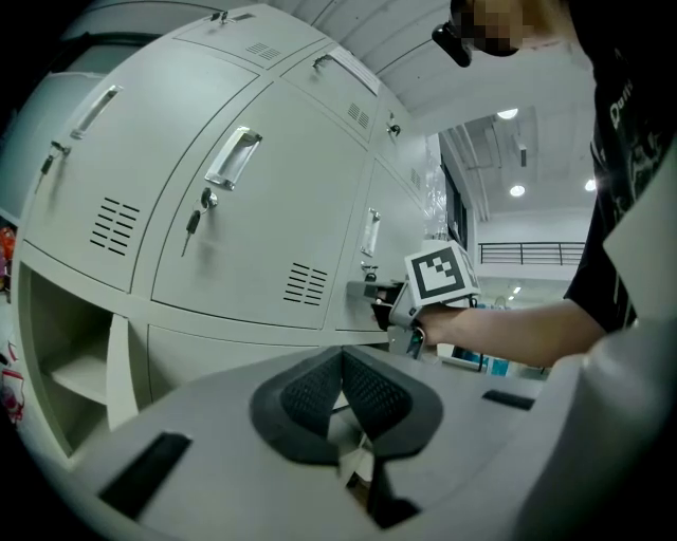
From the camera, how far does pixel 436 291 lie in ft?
0.52

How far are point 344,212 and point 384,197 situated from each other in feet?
0.49

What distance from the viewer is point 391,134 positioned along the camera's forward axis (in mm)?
410

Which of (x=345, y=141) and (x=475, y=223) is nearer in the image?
(x=345, y=141)

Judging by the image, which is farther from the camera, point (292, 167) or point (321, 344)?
point (321, 344)

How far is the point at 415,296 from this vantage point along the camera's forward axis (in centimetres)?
17.1

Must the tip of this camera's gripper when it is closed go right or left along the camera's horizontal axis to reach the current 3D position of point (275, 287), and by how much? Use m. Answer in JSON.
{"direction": "left", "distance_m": 0.101}

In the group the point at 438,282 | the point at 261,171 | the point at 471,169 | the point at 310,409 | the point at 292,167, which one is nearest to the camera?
the point at 310,409

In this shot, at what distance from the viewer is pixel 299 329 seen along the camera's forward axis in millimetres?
249

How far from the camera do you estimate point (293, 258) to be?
0.24 metres

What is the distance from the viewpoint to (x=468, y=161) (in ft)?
10.21

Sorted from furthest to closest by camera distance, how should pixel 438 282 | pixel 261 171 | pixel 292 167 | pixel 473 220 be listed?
pixel 473 220
pixel 292 167
pixel 261 171
pixel 438 282

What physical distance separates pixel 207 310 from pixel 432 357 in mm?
312

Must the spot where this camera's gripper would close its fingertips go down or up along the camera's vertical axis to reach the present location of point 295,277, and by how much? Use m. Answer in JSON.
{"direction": "up", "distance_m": 0.040}

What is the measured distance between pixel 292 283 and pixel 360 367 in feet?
0.59

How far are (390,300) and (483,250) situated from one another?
6693 millimetres

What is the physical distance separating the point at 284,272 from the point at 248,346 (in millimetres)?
122

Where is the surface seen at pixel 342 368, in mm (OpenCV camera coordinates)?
(2, 68, 99)

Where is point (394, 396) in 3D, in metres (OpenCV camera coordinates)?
(0.026, 0.060, 0.061)

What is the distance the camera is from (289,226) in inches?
9.18

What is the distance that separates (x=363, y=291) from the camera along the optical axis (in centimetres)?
24.7

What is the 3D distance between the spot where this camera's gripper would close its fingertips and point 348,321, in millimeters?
208

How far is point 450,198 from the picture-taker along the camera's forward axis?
11.298ft

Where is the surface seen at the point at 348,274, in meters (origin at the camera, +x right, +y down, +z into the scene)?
(0.019, 0.010, 0.309)

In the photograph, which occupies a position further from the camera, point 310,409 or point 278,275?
point 278,275

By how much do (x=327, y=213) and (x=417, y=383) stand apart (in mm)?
269

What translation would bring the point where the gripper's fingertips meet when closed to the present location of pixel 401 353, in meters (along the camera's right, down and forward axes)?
(0.076, 0.061, 0.082)
